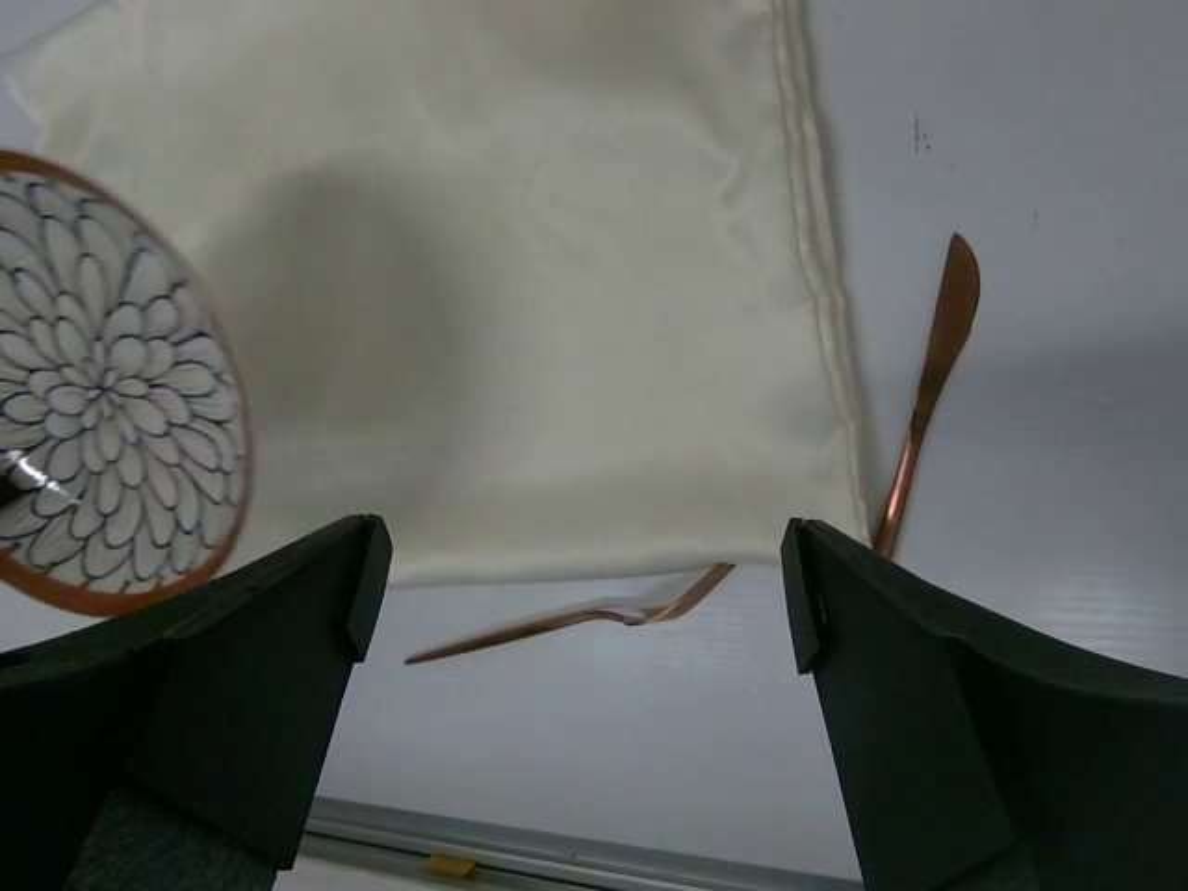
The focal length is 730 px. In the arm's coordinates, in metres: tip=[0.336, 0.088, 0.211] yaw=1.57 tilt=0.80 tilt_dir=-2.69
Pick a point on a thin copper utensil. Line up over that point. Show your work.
Thin copper utensil: pixel (958, 296)
Going straight down, the gripper lands at: (773, 419)
Offset right in the image ≈ 0.070 m
Offset up in the image ≈ 0.052 m
Image right, in the arm's axes = (cos(yaw), sin(yaw)) = (cos(1.57), sin(1.57)) = (0.001, 1.000)
Image up, in the arm's axes = (-sin(yaw), cos(yaw)) = (-1.000, 0.001)
Move = offset right × image right + offset up × image up = 0.070 × (0.001, 1.000) + 0.052 × (-1.000, 0.001) = (-0.052, 0.070) m
Target = tip + move = (0.336, 0.088) + (-0.052, 0.070) = (0.284, 0.158) m
Length of the move = √((-0.052)² + 0.070²) = 0.087 m
Lined up to begin with (within 0.02 m)? 0.087 ≥ 0.02, so no
